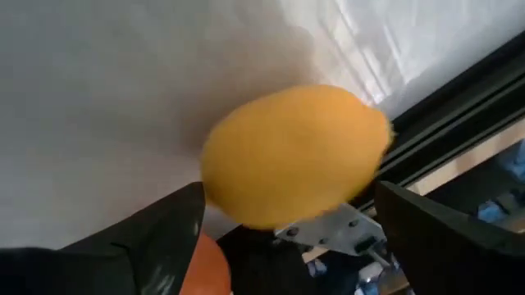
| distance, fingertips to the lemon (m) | 0.018 |
